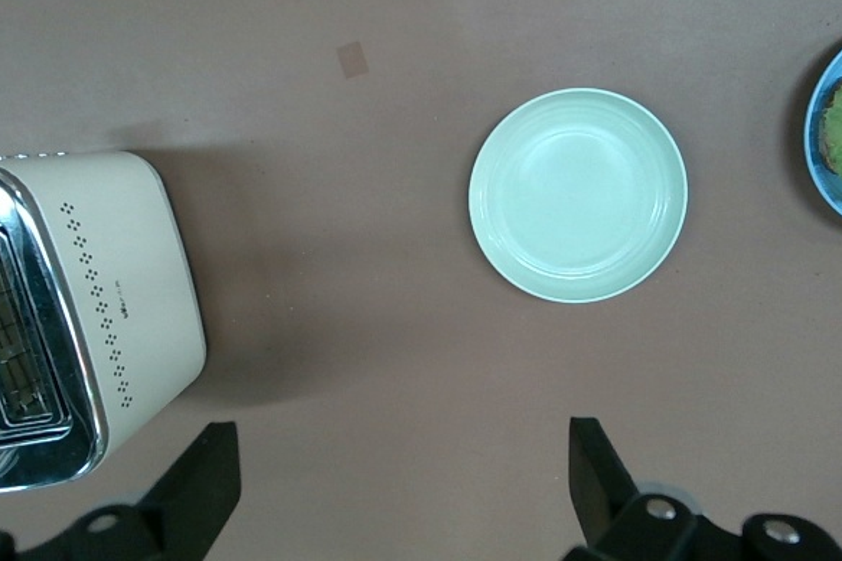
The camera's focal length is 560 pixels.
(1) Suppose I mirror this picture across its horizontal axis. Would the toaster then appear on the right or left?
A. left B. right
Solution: A
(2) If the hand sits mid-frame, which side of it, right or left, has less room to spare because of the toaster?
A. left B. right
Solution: A
